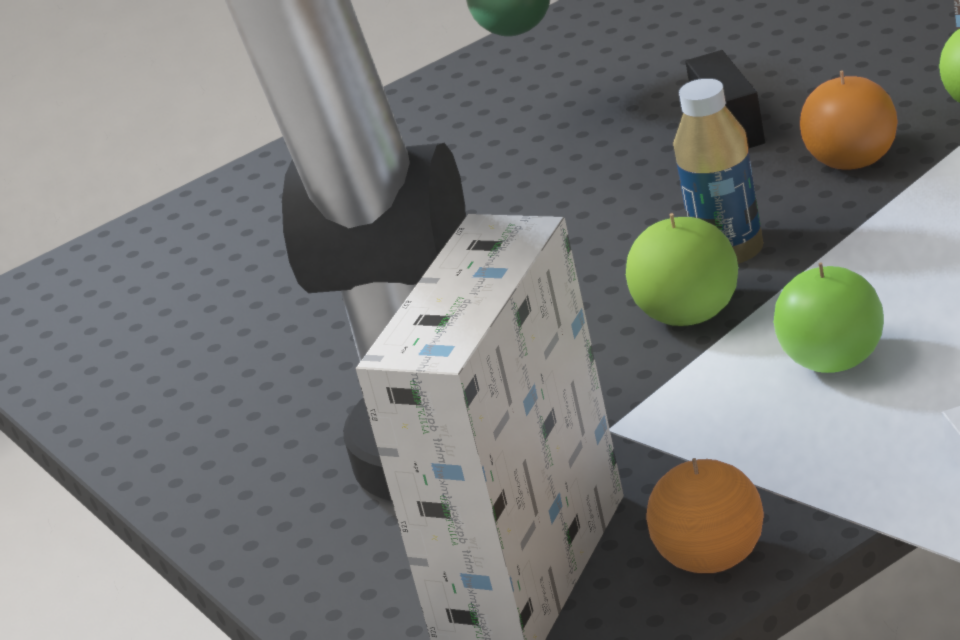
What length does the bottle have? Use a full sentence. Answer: The estimate for the length of the bottle is 0.11 metres.
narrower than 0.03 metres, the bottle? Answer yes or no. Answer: No
